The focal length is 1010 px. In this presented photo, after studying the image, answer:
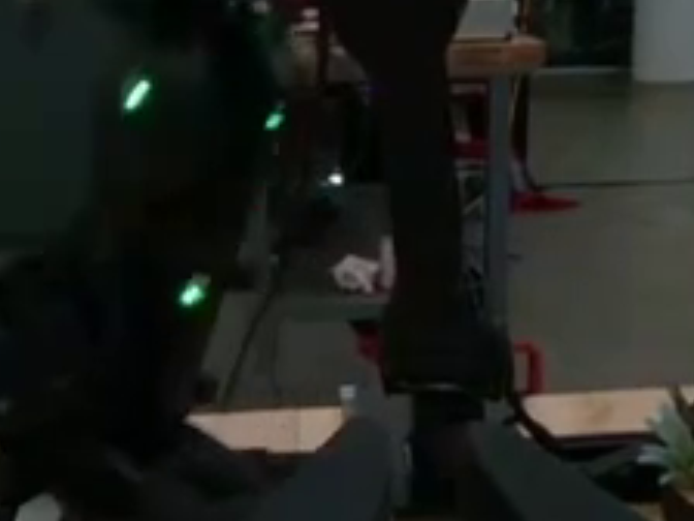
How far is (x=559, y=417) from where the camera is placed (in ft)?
2.783

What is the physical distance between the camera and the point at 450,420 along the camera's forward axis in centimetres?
70.2

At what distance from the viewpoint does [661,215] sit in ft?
14.963

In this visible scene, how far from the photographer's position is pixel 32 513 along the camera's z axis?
0.332 meters

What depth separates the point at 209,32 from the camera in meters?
0.301

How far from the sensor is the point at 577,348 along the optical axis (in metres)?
3.136

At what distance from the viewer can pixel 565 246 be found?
4150 mm

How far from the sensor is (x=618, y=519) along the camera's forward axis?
7.9 cm
